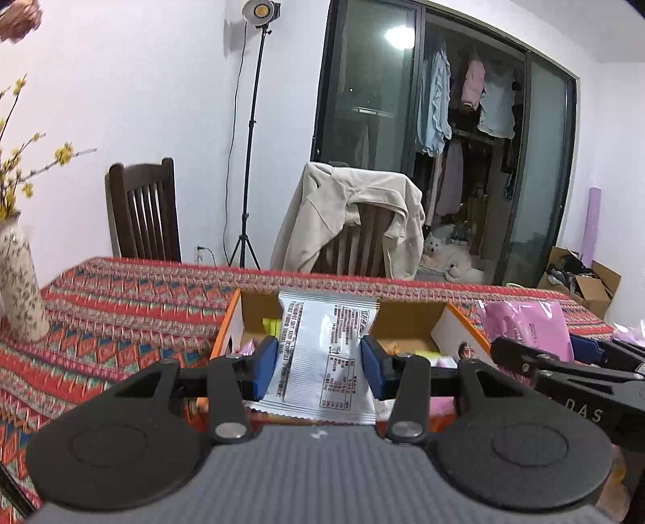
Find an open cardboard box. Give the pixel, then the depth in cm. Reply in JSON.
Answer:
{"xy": [452, 327], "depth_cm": 43.1}

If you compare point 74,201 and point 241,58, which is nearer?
point 74,201

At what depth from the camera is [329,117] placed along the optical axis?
1818mm

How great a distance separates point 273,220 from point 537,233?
7.759 ft

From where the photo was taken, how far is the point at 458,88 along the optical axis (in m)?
2.30

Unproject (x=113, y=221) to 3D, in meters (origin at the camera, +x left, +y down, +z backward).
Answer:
(0.600, -0.137, -0.718)

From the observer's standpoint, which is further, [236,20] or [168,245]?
[236,20]

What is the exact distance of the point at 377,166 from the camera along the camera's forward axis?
80.85 inches

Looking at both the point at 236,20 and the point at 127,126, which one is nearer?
the point at 127,126

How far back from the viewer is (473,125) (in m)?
2.74

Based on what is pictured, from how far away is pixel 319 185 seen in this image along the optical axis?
116.0cm

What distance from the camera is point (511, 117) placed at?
244.0 cm

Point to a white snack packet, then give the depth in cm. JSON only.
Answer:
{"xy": [323, 355], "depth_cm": 14.7}

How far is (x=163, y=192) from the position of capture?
1.00m

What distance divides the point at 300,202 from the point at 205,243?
694 millimetres

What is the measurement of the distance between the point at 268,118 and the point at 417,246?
3.826ft

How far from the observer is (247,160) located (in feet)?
5.51

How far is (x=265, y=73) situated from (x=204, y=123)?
1.880ft

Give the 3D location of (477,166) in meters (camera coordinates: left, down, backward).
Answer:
(-2.080, -1.345, -3.444)
